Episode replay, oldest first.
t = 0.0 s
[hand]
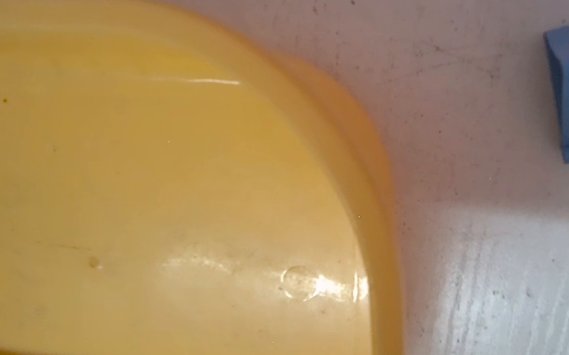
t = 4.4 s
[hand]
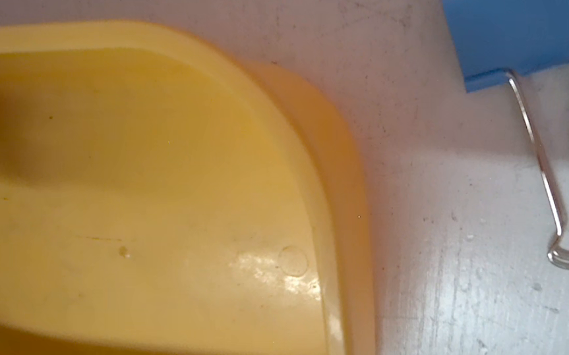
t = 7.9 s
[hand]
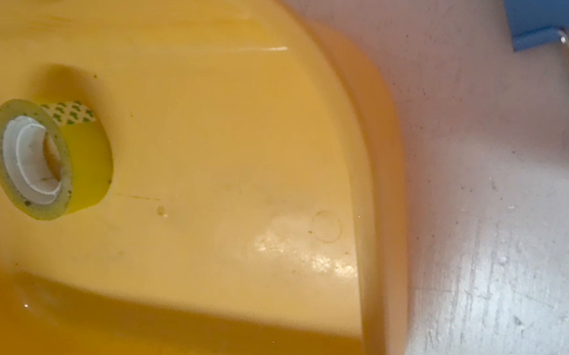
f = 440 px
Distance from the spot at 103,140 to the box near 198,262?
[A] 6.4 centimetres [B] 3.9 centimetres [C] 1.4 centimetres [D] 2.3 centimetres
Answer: A
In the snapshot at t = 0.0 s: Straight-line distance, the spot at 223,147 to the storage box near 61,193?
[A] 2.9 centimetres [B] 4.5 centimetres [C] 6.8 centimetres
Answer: C
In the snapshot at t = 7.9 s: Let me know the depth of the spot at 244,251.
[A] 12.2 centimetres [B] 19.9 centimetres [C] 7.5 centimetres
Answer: B
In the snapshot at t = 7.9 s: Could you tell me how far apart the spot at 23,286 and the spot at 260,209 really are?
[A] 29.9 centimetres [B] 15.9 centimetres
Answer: B
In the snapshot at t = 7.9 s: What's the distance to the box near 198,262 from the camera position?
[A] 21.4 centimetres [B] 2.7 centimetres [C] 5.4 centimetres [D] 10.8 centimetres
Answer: A
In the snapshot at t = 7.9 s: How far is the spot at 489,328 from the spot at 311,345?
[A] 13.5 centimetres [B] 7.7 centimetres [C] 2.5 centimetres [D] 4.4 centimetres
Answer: B
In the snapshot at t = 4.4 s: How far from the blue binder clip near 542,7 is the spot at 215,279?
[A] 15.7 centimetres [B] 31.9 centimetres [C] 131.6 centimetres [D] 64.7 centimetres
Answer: A
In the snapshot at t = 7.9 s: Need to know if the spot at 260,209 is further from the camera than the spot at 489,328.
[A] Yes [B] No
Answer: A
